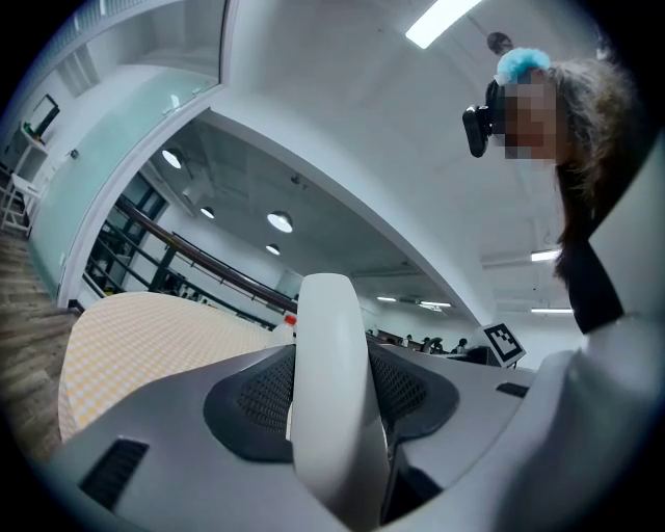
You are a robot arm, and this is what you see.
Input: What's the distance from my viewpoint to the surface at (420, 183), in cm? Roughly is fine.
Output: Looks like 191 cm.
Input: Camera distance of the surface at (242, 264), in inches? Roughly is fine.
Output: The depth is 218 in.
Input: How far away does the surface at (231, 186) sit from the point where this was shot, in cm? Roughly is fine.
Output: I'd estimate 408 cm.
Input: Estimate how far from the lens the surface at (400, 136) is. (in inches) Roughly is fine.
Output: Its depth is about 68 in.
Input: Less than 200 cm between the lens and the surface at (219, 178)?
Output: No
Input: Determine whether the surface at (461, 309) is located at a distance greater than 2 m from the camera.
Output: Yes
